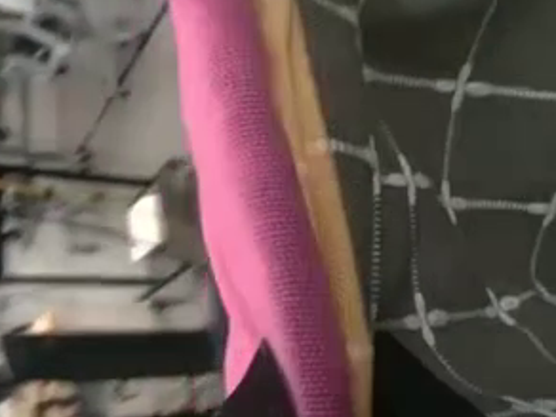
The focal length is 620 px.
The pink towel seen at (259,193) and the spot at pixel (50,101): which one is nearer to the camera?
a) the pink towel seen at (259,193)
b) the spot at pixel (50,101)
a) the pink towel seen at (259,193)

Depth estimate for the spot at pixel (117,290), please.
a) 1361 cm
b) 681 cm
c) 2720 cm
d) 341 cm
d) 341 cm

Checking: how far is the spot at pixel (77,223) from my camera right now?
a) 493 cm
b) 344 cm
b) 344 cm

